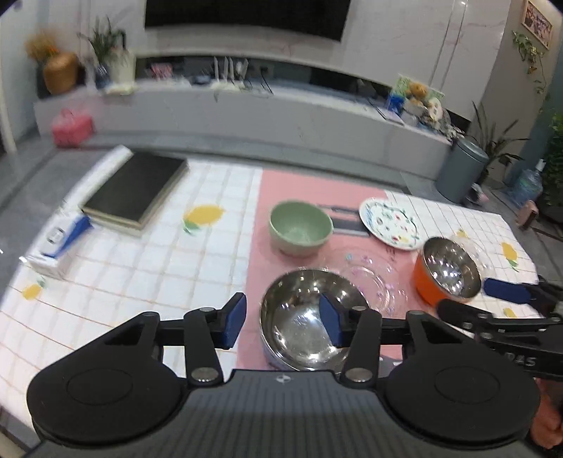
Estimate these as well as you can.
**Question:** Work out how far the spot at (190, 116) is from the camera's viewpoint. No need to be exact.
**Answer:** 137 centimetres.

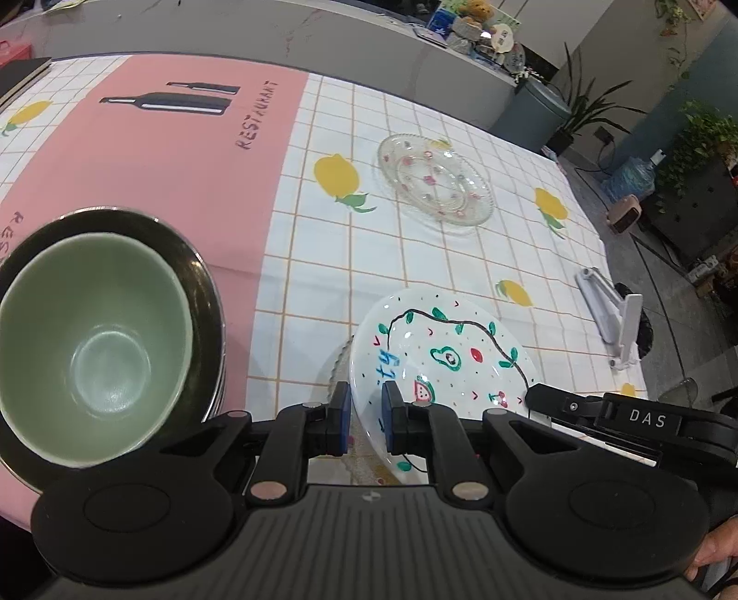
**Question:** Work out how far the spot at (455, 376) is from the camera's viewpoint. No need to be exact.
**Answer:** 20 centimetres.

